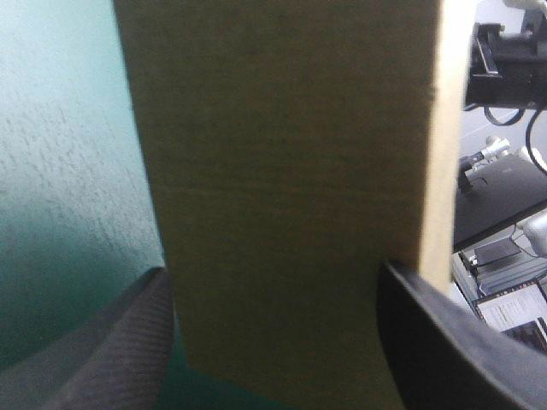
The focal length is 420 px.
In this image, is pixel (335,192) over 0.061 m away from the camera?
yes

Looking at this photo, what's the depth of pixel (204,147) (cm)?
12.4 cm

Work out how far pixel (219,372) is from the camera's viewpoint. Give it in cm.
16.1 cm

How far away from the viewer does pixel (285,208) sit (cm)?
12.3 cm

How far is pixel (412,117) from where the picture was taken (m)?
0.102 m

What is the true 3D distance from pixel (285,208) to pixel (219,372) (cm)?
7.8 cm

